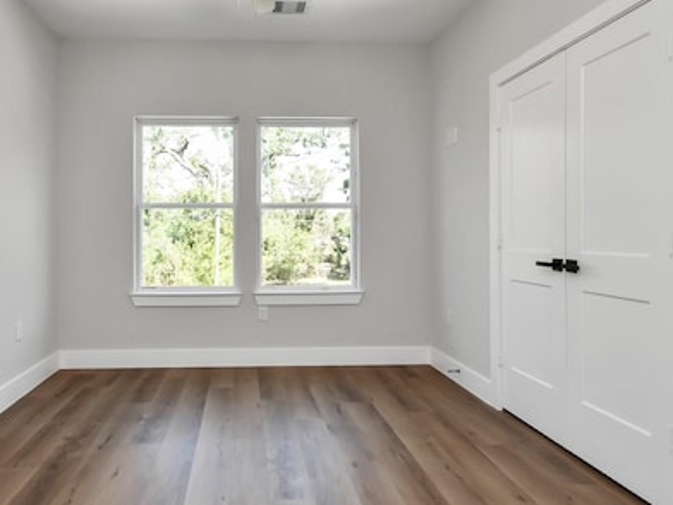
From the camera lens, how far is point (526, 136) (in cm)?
308

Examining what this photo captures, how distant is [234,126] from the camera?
4172 mm

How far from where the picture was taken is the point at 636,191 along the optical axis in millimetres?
2302

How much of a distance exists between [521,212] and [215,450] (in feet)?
7.09

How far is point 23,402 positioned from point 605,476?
3.25 m

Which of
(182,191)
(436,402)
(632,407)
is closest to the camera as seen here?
(632,407)

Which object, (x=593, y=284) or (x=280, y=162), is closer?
(x=593, y=284)

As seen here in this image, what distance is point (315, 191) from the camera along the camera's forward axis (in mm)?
4358

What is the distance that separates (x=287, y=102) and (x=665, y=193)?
283 centimetres

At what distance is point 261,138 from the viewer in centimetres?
422

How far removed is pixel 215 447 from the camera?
2567 millimetres

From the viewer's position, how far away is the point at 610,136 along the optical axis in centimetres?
244

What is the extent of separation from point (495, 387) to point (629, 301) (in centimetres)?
126

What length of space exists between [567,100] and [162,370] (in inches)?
130

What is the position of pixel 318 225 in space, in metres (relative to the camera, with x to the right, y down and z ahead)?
(-0.18, -0.23, 4.37)

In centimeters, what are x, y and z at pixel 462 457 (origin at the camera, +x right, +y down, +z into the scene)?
(58, 98, 263)

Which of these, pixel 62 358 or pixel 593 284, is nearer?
pixel 593 284

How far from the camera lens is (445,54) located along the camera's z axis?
414 centimetres

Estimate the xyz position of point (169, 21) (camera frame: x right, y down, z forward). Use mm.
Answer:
(-1261, -1735, 3604)

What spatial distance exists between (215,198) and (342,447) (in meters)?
2.34

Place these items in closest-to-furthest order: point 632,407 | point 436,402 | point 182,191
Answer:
point 632,407 → point 436,402 → point 182,191

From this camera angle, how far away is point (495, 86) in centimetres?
339

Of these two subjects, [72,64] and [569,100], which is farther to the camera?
[72,64]
